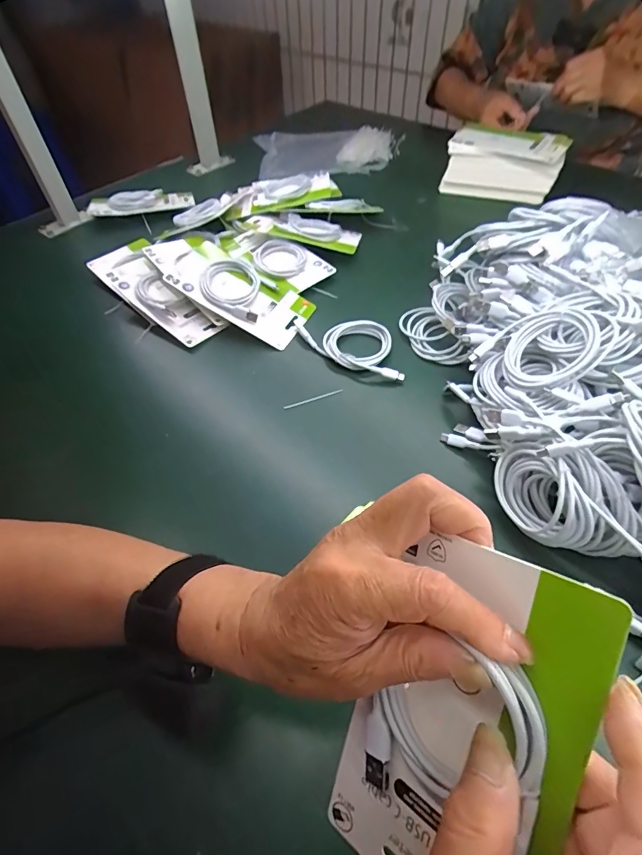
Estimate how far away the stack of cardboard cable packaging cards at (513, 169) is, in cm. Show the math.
Opposite edges: (447, 152), (563, 166)
True span ≈ 20.4 cm
Span in the image = √((563 − 447)² + (166 − 152)²) = 117 px
Focal length ≈ 430 px
Distance = focal length × true span ÷ span in the image = 430 × 20.4 ÷ 117 = 75.0 cm
